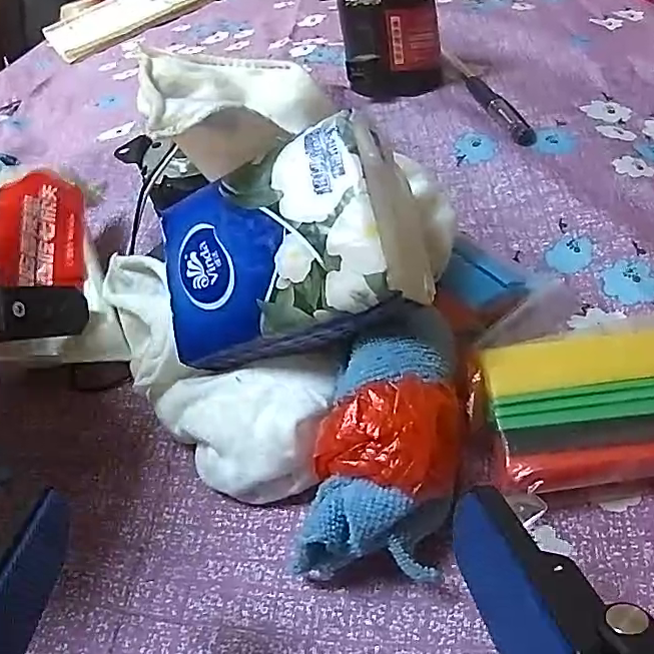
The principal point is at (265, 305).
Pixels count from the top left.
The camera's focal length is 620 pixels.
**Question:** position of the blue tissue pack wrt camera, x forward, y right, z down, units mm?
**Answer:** (165, -5, -13)

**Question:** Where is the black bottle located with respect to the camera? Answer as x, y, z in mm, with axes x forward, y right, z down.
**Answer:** (303, 74, -158)

